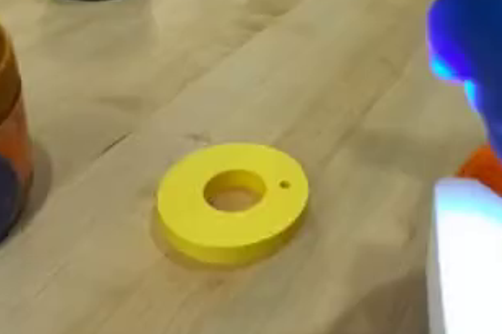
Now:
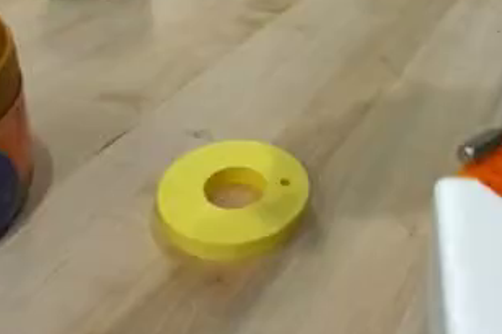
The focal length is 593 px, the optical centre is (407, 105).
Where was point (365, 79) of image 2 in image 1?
[365, 80]
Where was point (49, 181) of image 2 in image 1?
[49, 185]
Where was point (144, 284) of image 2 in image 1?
[144, 287]
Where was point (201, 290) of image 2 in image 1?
[201, 293]
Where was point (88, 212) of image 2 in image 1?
[88, 216]
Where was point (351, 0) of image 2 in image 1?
[350, 2]
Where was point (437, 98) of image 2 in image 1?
[437, 99]
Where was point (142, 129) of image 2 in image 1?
[142, 133]
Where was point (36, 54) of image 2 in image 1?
[36, 59]
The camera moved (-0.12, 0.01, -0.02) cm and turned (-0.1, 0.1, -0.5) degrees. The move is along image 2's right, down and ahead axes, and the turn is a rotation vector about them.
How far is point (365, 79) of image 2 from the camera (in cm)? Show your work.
Same point in image 1: (365, 80)
Lens distortion: small
With the camera's turn undone = (365, 80) rotated by (0.1, -0.1, 0.5) degrees = (364, 79)
Parallax in x = 364 − 365 = -1 px, too small to triangulate
Estimated depth ≈ 50.7 cm
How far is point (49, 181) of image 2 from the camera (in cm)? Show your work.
Same point in image 1: (49, 185)
Lens distortion: small
With the camera's turn undone = (49, 185) rotated by (0.1, -0.1, 0.5) degrees = (47, 181)
Parallax in x = 47 − 49 = -2 px, too small to triangulate
Estimated depth ≈ 36.9 cm
